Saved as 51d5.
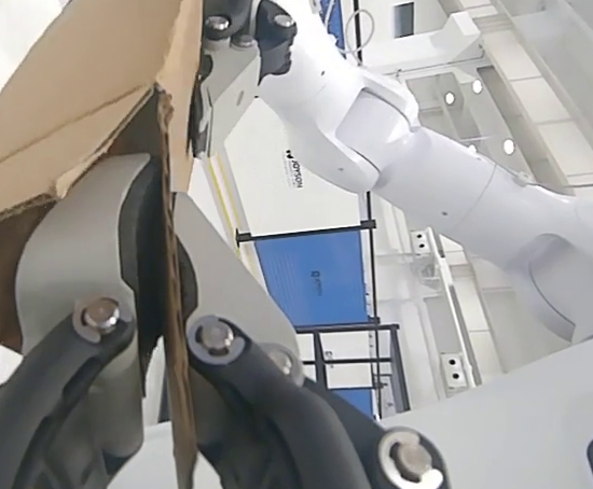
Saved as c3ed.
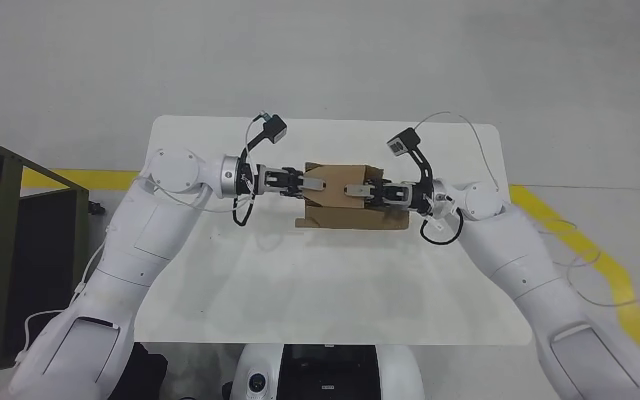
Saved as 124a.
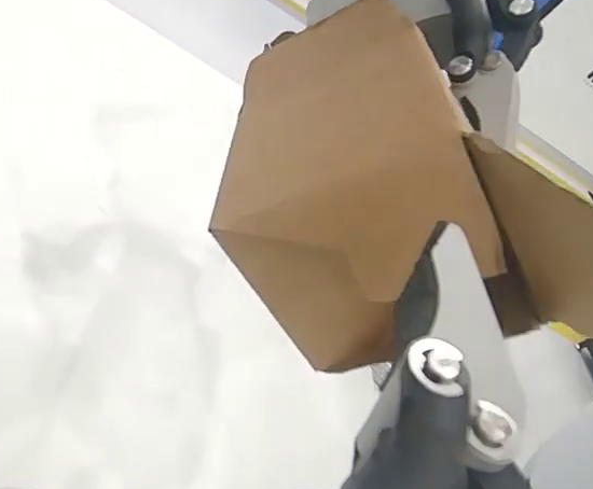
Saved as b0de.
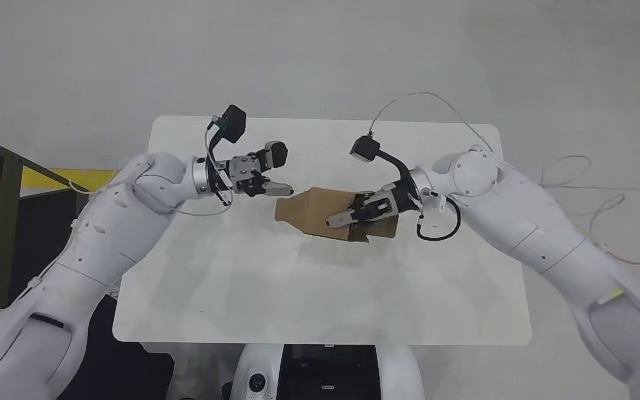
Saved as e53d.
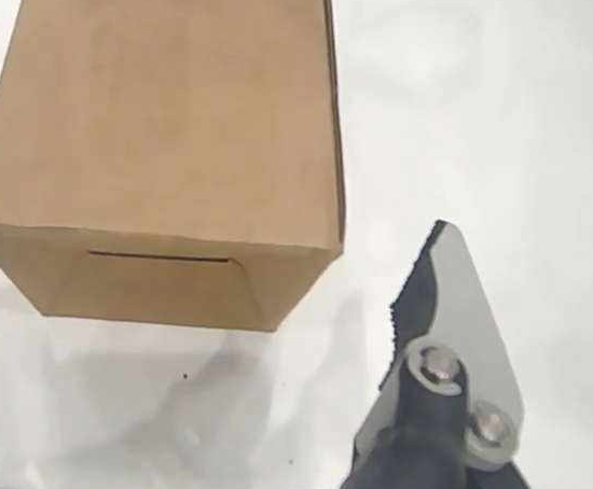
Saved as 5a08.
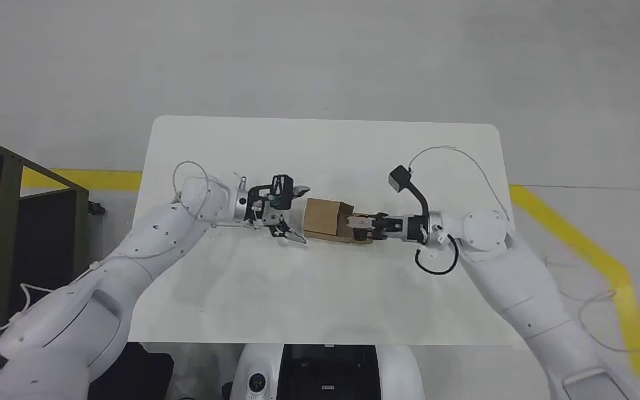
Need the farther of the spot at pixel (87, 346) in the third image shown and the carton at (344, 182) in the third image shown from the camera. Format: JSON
{"value": "spot at pixel (87, 346) in the third image shown"}
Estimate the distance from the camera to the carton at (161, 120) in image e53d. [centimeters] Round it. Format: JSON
{"value_cm": 11}
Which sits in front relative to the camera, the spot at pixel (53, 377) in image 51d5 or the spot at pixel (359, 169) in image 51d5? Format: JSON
{"value": "spot at pixel (53, 377) in image 51d5"}
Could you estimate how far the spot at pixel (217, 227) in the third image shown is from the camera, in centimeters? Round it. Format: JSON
{"value_cm": 17}
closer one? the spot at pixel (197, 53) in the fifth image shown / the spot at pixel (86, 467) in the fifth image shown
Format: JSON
{"value": "spot at pixel (197, 53) in the fifth image shown"}
